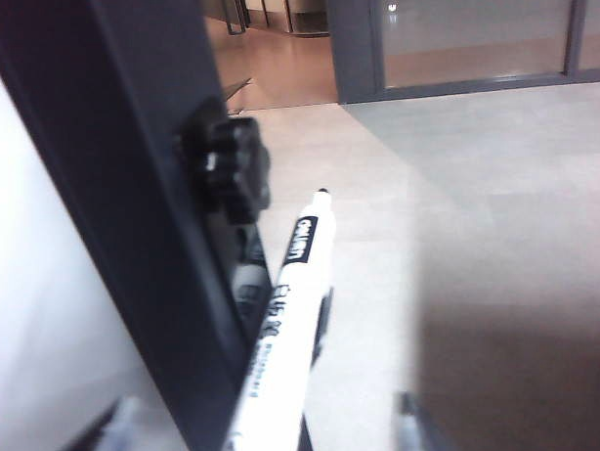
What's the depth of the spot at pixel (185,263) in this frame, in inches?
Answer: Roughly 3.8 in
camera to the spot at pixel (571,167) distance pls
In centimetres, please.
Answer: Roughly 182.7 cm
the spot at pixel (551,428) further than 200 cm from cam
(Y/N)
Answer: N
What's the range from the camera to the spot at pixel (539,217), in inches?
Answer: Roughly 61.9 in
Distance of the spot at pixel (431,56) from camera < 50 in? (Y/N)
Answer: N
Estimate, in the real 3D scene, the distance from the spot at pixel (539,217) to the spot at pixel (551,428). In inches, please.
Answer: Roughly 33.1 in
